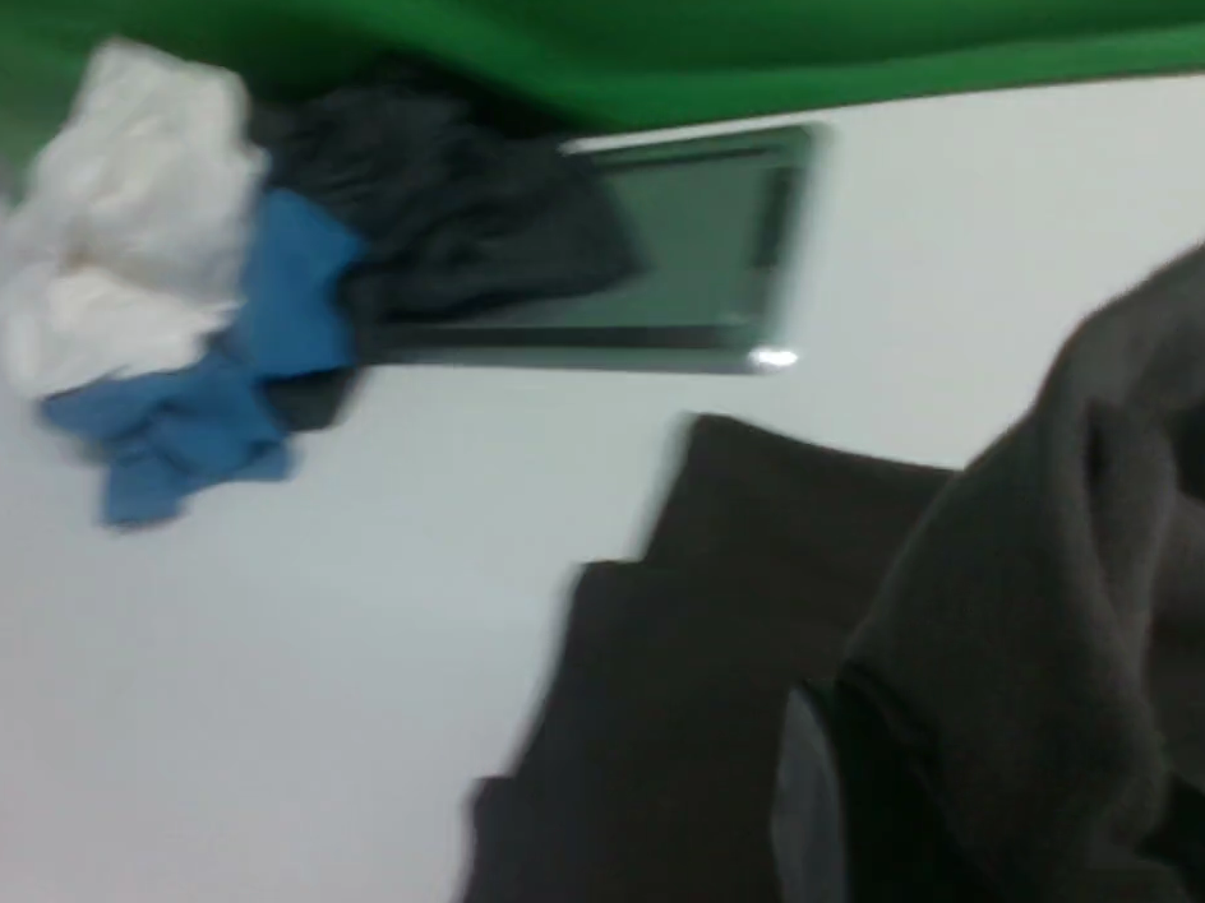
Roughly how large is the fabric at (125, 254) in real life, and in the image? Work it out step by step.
Physical size ~ 17.7 cm
Edges: (101, 377), (165, 54)
Apparent size = sqrt((165 - 101)**2 + (377 - 54)**2) = 329 px
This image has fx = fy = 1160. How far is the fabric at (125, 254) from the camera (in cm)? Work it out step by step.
Depth = focal length * physical size / apparent size = 1160 * 17.7 / 329 = 62.4 cm
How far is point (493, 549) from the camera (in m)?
0.51
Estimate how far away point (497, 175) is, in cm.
57.6
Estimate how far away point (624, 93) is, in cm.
55.3
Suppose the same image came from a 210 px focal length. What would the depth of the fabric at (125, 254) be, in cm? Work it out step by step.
Depth = focal length * physical size / apparent size = 210 * 17.7 / 329 = 11.3 cm
